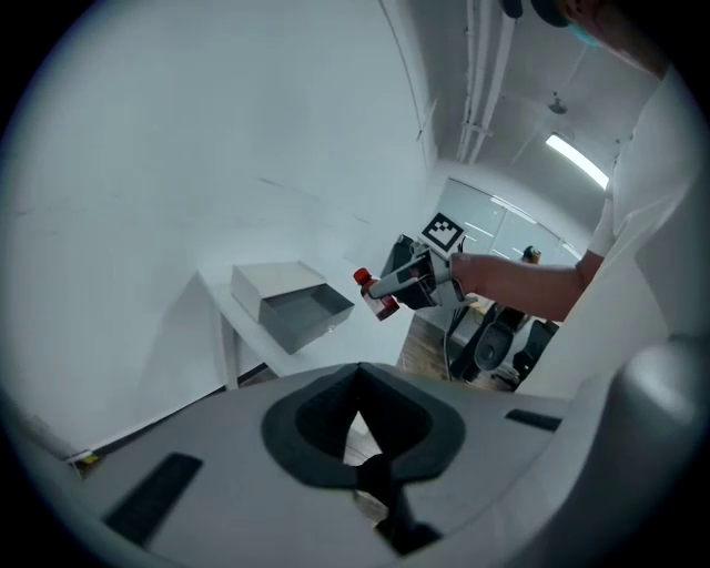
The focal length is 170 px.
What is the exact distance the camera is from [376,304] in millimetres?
290

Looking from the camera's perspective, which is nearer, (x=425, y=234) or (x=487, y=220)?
(x=425, y=234)

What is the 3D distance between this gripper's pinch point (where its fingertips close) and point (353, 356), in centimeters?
28.8

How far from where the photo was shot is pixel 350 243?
46.36 inches

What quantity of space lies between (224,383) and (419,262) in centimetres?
101.8

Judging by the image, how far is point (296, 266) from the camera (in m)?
0.53

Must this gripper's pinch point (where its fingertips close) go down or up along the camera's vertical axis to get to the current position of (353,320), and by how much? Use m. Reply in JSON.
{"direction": "down", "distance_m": 0.063}

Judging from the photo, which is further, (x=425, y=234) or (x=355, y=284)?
(x=355, y=284)

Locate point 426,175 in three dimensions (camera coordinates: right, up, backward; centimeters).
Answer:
(104.4, 161.5, -215.5)

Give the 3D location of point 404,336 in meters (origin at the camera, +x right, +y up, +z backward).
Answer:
(0.160, -0.181, -0.538)

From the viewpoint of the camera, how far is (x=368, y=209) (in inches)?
46.13

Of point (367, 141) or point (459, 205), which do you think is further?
point (459, 205)

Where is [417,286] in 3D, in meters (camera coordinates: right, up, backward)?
(0.104, -0.006, -0.277)

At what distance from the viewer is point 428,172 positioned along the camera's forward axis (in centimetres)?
219.5

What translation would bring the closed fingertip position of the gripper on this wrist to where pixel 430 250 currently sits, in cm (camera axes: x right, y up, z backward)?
(10.8, 10.5, -13.6)

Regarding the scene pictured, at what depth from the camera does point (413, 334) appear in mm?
2124

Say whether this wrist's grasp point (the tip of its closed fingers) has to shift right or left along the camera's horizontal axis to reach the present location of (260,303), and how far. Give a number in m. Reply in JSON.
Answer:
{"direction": "left", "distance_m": 0.213}

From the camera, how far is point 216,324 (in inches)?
19.56

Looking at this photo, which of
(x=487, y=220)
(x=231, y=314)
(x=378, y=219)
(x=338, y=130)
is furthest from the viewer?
(x=487, y=220)

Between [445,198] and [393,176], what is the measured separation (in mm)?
1675

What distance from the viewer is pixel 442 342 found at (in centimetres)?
222.9

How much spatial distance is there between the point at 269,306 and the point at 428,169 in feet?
9.25

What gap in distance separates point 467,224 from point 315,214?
2.57m

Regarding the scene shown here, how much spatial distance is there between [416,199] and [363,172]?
67.23 inches

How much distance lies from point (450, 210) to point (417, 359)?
2310 mm

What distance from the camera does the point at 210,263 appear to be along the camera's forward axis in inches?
16.61

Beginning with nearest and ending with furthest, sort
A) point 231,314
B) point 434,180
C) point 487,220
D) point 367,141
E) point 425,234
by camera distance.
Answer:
point 425,234 < point 231,314 < point 367,141 < point 487,220 < point 434,180
